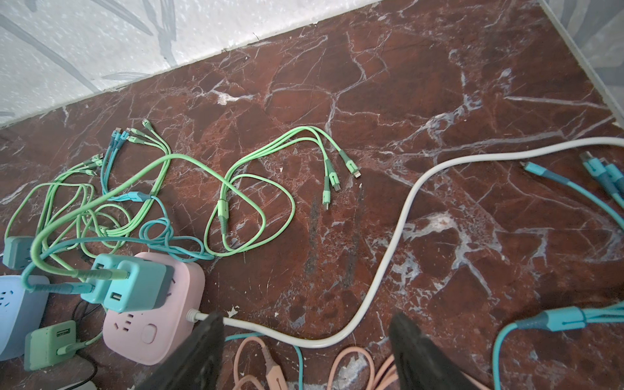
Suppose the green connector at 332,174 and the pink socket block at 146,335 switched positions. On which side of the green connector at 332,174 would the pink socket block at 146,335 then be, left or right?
Right.
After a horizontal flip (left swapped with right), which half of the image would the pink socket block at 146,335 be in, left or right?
Right.
